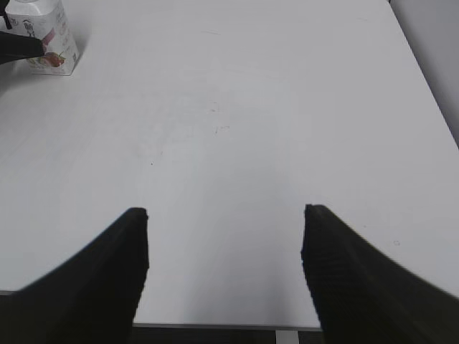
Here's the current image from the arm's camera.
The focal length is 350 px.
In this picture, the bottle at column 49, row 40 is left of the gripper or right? left
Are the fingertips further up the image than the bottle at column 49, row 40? no
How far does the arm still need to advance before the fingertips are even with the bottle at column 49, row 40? 38.9 cm
